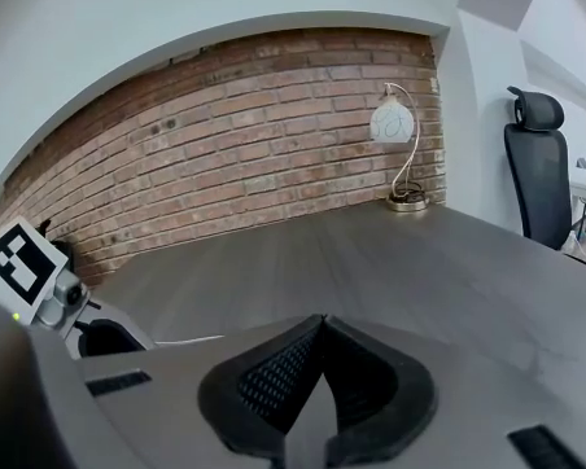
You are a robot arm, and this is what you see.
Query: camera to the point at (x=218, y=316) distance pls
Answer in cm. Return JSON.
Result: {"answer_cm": 31.7}
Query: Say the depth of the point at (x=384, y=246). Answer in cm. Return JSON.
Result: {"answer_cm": 39.1}
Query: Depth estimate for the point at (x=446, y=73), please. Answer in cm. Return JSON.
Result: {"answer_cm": 46.5}
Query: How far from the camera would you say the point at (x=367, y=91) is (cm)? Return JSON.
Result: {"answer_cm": 56.7}
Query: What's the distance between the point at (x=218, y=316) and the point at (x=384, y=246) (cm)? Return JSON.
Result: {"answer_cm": 35.1}
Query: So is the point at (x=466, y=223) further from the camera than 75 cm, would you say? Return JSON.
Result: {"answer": false}
